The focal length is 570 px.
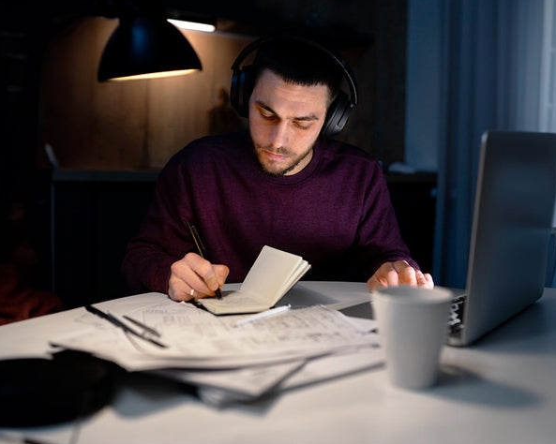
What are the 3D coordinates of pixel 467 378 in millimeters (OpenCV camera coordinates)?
(209, 173, 633)

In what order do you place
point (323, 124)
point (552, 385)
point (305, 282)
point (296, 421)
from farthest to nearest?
point (323, 124), point (305, 282), point (552, 385), point (296, 421)

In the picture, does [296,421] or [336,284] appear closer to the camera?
[296,421]

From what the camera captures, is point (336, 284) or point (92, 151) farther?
point (92, 151)

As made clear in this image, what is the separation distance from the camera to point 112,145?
111 inches

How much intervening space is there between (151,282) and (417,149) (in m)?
2.46

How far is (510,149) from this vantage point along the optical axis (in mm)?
710

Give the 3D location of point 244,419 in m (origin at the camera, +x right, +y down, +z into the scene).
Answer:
(-0.03, 0.18, 0.52)

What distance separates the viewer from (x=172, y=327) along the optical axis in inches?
29.6

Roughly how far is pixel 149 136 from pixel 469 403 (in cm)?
257

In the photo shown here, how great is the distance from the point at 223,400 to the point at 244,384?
0.02 meters

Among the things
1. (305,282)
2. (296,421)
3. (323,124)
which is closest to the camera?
(296,421)

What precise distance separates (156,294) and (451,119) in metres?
2.24

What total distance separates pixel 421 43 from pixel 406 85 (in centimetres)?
24

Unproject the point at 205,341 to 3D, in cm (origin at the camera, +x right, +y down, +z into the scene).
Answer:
(-9, 14, 69)

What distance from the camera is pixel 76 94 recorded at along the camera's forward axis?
2.71 m

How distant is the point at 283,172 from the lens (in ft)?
4.70

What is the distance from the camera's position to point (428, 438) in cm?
49

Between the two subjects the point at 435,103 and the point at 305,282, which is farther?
the point at 435,103

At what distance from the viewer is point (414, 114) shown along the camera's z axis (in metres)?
3.26

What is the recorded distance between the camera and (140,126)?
9.49ft

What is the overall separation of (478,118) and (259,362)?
7.88ft

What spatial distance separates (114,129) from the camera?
2831mm
